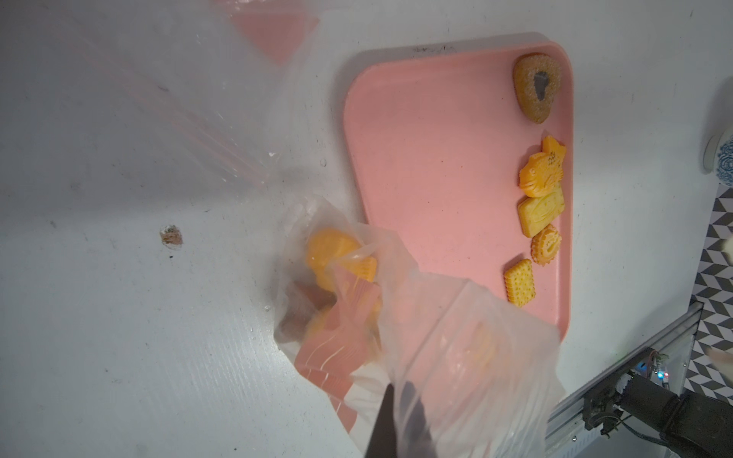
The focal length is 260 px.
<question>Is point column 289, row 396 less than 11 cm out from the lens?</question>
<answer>No</answer>
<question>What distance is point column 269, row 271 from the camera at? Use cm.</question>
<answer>17.8 cm</answer>
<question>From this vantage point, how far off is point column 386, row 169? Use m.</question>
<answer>0.196 m</answer>
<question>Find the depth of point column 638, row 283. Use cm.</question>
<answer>42.3 cm</answer>
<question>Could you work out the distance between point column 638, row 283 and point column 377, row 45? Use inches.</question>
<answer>20.7 in</answer>
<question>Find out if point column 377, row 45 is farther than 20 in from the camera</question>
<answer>No</answer>
